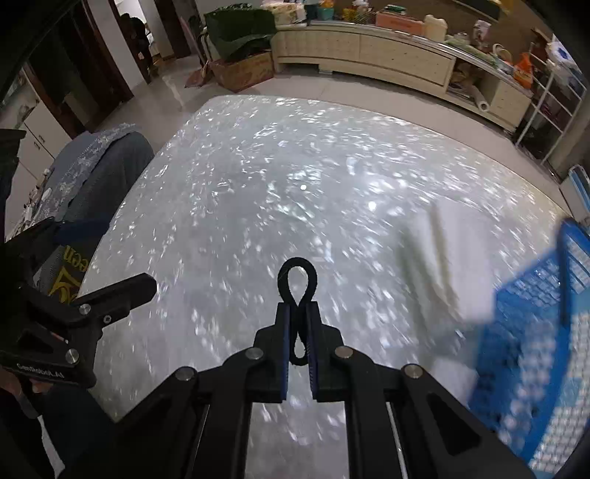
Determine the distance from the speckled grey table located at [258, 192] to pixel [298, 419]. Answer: Approximately 0.246 meters.
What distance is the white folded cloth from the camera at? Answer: Approximately 0.162 meters.
